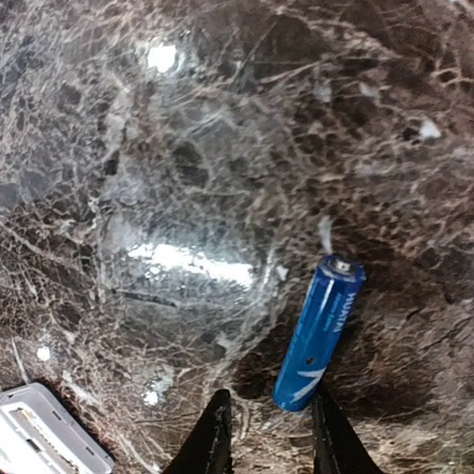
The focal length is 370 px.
fingertip-to-blue battery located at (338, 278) distance: 47 mm
